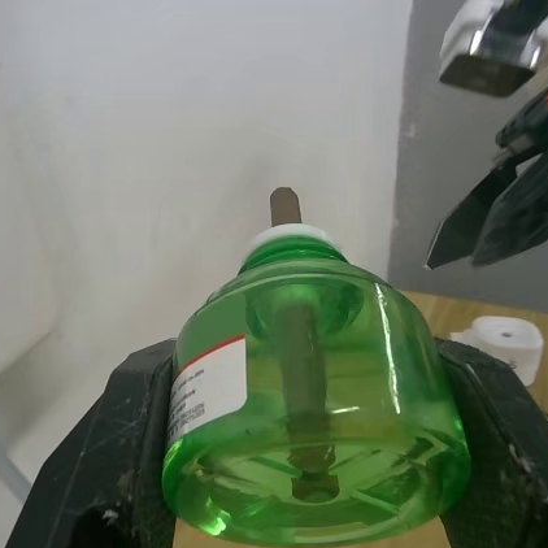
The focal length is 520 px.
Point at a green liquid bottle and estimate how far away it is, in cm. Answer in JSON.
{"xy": [317, 434], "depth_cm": 6.2}
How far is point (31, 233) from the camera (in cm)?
18.5
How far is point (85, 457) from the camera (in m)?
0.062
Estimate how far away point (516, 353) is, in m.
0.438
